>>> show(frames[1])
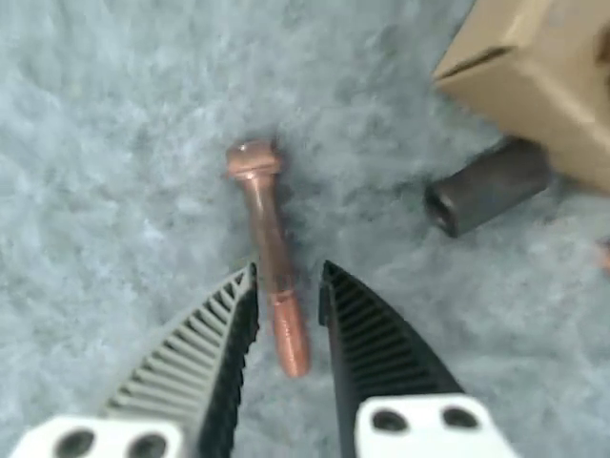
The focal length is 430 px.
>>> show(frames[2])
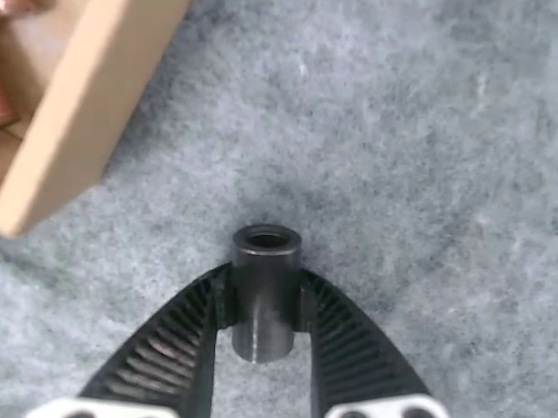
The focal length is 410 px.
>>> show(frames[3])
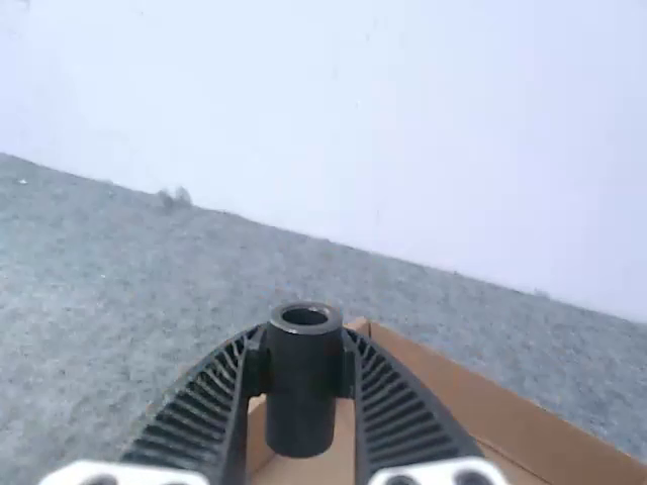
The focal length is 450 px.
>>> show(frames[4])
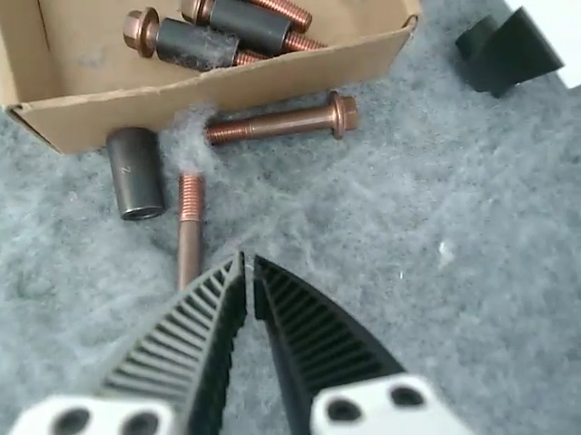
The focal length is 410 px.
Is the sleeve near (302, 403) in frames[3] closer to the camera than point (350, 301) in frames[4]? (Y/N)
Y

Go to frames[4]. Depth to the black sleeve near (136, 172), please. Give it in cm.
Roughly 16.3 centimeters

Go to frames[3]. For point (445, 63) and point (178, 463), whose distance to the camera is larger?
Point (445, 63)

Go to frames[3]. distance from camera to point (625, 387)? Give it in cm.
Roughly 28.3 centimeters

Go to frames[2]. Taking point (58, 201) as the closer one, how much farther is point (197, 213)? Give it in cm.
Roughly 2.4 centimeters

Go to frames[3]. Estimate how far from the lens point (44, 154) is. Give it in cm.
Roughly 55.0 centimeters

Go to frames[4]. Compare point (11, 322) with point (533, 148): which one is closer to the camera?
Point (11, 322)

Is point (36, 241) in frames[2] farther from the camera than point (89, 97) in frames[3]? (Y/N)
N

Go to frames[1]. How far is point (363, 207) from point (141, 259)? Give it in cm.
Roughly 6.8 centimeters

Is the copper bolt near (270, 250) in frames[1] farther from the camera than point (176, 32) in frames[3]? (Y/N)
N

